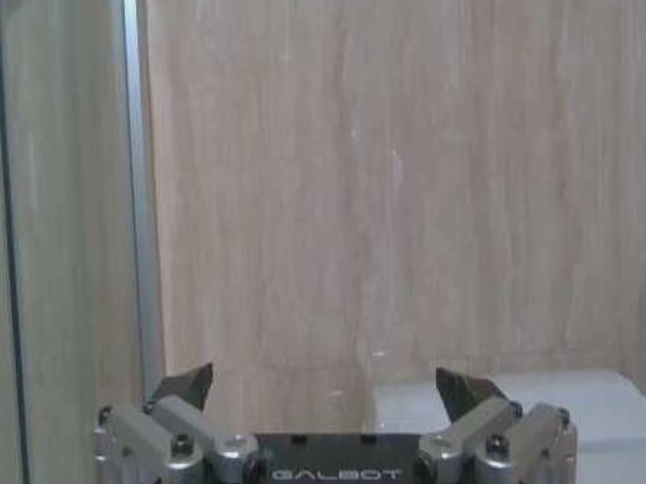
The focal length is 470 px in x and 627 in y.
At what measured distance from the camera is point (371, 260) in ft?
2.871

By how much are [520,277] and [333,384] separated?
375 mm

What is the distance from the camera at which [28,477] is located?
0.550 metres

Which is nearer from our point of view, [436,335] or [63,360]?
[63,360]

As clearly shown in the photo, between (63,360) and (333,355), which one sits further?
(333,355)

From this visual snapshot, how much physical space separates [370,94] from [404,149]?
101 mm

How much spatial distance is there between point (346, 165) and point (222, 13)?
1.056 feet

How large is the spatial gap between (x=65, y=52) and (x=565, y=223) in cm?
85.5

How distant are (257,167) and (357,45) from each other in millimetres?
256

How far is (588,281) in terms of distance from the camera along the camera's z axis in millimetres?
873

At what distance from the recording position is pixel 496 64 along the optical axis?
877mm

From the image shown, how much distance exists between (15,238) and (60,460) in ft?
0.842

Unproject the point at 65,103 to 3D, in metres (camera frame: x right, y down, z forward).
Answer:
(-0.352, -0.142, 0.625)

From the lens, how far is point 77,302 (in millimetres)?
669

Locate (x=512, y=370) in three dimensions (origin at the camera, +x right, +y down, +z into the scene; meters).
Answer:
(0.348, 0.177, 0.877)

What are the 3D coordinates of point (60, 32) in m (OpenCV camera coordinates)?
(-0.351, -0.210, 0.607)

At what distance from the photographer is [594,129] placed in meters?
0.871

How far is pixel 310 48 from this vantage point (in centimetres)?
88.3

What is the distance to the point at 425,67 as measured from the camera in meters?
0.879

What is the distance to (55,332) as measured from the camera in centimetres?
60.8
